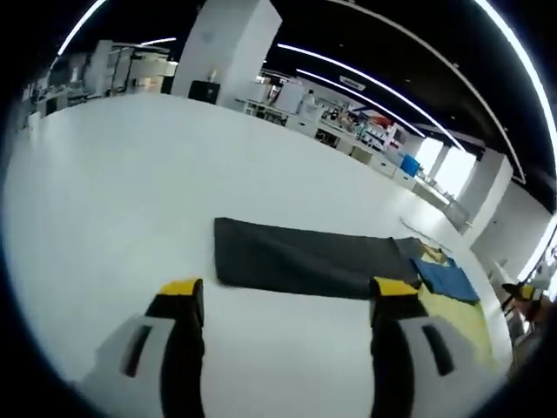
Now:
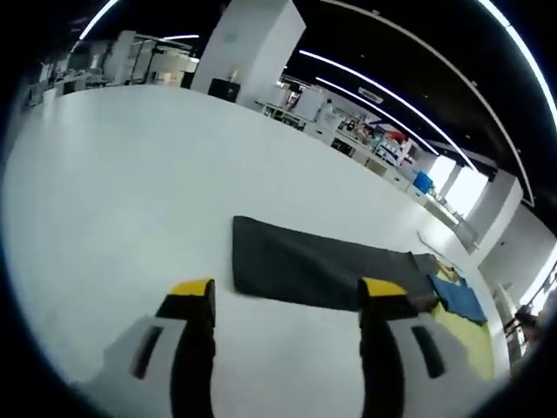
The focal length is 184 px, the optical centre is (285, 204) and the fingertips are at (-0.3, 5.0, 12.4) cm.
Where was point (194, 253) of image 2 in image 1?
[182, 254]
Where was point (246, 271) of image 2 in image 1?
[228, 265]
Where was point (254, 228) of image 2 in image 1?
[234, 227]
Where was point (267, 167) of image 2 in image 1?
[246, 168]
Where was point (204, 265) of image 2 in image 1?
[188, 263]
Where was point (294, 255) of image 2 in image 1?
[272, 249]
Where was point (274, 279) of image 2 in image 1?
[257, 272]
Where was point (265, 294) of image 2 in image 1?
[250, 285]
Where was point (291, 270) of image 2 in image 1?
[270, 262]
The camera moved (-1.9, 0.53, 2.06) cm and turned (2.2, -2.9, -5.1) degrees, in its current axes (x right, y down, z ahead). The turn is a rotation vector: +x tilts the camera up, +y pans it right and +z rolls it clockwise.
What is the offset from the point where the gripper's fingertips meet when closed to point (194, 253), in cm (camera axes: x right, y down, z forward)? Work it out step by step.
Match in image 1: (182, 254)
Lens distortion: too large to triangulate
Depth by eye: about 13.4 cm
Right of the camera: about -7.5 cm
Down from the camera: about 4.1 cm
Offset = (right, down, depth) - fingertips = (-7.5, 4.1, 13.4) - (-0.3, 5.0, 12.4) = (-7.2, -0.9, 1.0) cm
Would the fingertips close on that exact spot? no
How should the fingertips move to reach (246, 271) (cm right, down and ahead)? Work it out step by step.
Match in image 1: (228, 265)
Lens distortion: too large to triangulate
Depth by eye: about 14.2 cm
Right of the camera: about -3.2 cm
Down from the camera: about 5.5 cm
Offset = (right, down, depth) - fingertips = (-3.2, 5.5, 14.2) - (-0.3, 5.0, 12.4) = (-2.9, 0.5, 1.8) cm
Would the fingertips close on that exact spot? no
